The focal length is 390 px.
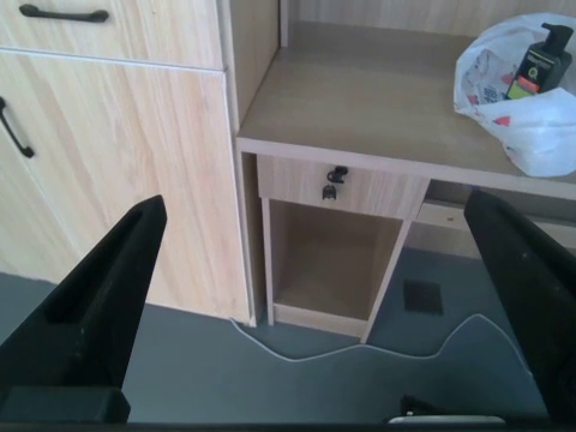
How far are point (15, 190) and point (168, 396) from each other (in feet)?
2.031

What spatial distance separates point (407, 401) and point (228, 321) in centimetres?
52.4

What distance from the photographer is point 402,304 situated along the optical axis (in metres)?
1.192

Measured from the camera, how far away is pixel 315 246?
1178mm

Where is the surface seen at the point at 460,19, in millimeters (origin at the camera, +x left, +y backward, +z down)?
(-371, -868, -423)

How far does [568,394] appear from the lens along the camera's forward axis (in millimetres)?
86

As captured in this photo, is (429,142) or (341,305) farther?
(341,305)

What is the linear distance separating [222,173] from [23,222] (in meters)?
0.562

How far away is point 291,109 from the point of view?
27.41 inches

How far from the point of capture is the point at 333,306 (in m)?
1.063

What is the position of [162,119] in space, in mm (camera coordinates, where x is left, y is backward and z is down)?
(205, -637, -156)

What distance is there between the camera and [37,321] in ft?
0.260

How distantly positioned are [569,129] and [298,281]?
2.357 ft

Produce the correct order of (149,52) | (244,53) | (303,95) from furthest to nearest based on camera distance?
(303,95), (244,53), (149,52)

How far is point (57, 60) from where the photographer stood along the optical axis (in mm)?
590

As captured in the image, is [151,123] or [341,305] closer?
[151,123]

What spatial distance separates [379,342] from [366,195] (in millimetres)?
586

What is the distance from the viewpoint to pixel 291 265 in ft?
3.716

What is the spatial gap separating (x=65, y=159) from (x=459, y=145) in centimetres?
70.6

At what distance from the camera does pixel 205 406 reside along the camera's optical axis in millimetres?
992

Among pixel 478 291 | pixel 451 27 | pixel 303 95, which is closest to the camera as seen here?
pixel 303 95

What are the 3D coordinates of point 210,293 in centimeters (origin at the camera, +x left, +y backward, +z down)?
(19.8, -99.3, 19.8)

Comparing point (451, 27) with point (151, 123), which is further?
point (451, 27)
